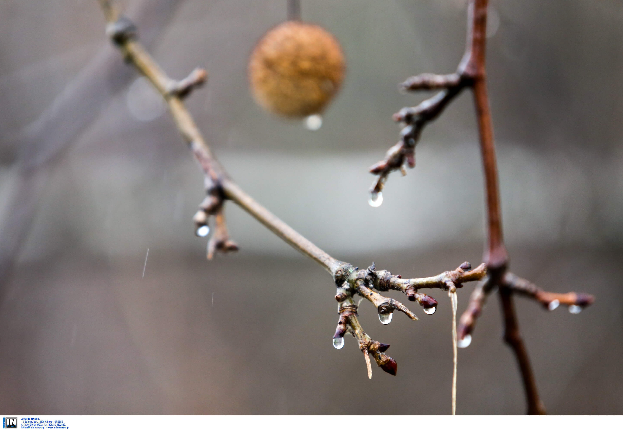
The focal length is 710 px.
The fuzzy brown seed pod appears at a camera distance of 20 cm.
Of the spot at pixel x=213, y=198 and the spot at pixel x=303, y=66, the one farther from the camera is the spot at pixel x=303, y=66.
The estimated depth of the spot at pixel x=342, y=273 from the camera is 12 cm.
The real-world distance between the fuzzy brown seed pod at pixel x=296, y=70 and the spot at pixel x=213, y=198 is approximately 7 cm.
